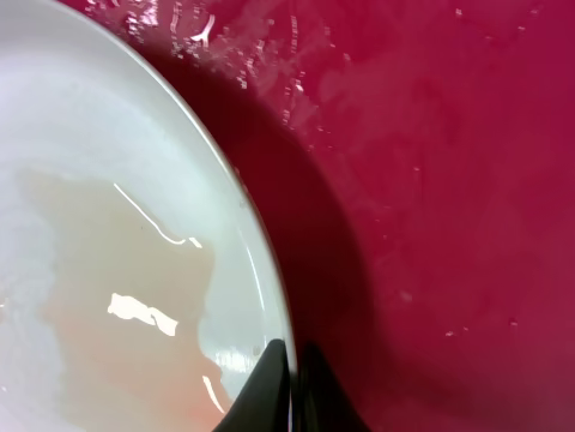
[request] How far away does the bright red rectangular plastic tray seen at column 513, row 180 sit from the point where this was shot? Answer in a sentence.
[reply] The range from the camera to the bright red rectangular plastic tray seen at column 513, row 180 is 7.9 centimeters.
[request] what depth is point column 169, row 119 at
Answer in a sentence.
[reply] Looking through the camera, point column 169, row 119 is about 9.8 centimeters away.
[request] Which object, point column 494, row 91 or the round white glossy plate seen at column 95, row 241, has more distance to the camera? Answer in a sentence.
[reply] Between point column 494, row 91 and the round white glossy plate seen at column 95, row 241, the one lying at greater depth is the round white glossy plate seen at column 95, row 241.
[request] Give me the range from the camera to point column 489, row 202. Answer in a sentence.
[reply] By my estimate, point column 489, row 202 is 8.1 centimeters from the camera.
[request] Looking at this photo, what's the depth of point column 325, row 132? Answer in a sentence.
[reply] From where the picture was taken, point column 325, row 132 is about 8.9 centimeters away.
